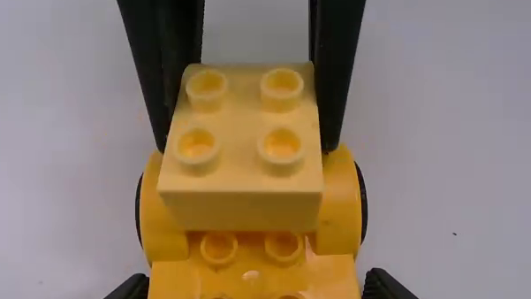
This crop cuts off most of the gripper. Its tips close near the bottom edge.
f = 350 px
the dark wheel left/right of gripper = Right
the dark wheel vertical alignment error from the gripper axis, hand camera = Up 2.4 cm
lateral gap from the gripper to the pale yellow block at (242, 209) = Left 0.3 cm
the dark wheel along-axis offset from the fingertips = 0.8 cm
